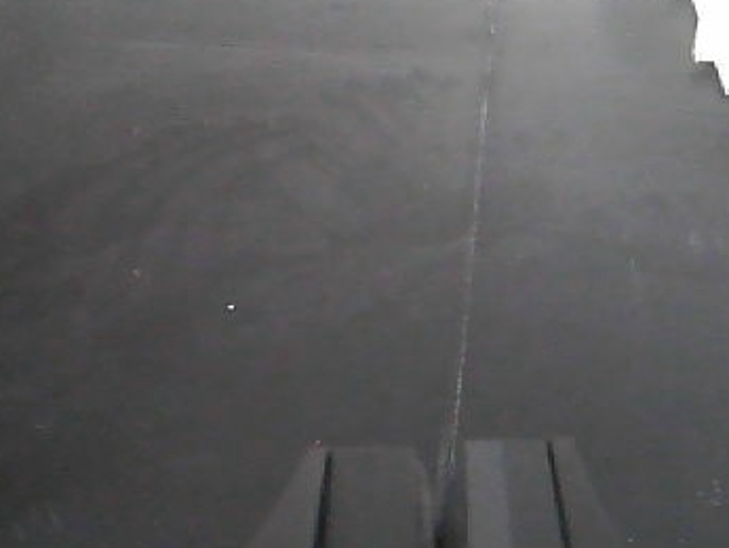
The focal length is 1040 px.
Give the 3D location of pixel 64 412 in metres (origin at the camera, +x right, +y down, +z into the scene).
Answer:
(-0.102, 0.047, 0.364)

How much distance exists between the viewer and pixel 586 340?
1.285ft

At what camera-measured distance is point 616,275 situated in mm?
430

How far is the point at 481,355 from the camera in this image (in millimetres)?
385

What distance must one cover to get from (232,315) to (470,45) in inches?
12.34

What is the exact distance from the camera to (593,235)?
1.498 ft

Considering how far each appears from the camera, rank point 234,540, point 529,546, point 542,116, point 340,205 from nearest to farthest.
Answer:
point 529,546, point 234,540, point 340,205, point 542,116

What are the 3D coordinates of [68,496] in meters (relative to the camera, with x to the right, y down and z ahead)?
(-0.091, 0.069, 0.331)

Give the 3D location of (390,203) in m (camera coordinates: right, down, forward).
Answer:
(0.012, -0.033, 0.482)

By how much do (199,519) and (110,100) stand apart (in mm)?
323

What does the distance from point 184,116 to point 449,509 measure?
19.21 inches

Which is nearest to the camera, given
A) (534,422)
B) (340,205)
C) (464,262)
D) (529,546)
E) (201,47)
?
(529,546)

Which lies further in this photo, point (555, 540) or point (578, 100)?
point (578, 100)

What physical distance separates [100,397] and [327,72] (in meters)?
0.302

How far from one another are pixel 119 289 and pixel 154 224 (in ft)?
0.168

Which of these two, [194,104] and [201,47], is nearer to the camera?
[194,104]

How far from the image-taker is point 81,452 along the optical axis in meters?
0.347

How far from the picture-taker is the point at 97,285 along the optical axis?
0.428 m

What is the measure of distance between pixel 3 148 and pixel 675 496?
37.3 cm

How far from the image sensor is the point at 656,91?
59.0 centimetres

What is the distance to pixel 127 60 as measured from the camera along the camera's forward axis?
633mm

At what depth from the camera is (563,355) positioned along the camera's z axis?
38.4 cm

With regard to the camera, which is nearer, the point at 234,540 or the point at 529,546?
the point at 529,546
